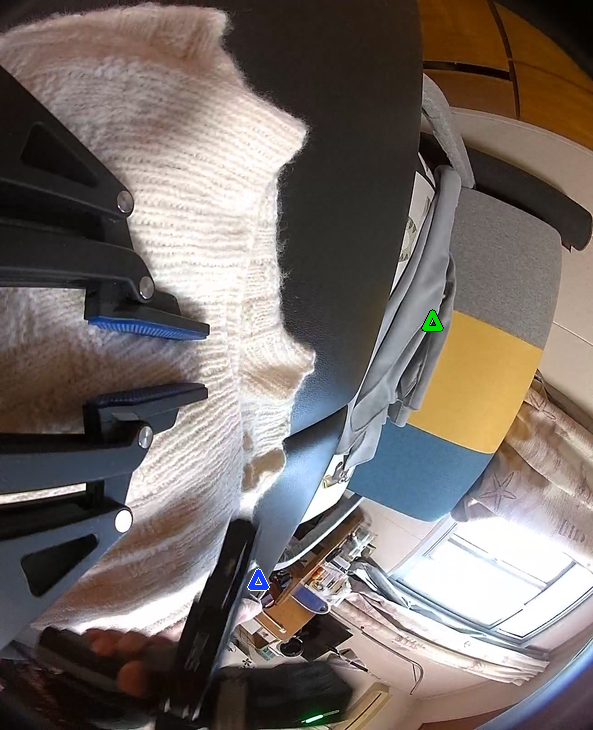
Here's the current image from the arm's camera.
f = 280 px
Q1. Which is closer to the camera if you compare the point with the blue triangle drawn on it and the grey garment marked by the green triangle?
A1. The point with the blue triangle drawn on it is the nearer one.

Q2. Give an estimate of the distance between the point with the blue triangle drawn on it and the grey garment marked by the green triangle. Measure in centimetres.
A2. It's about 74.5 cm.

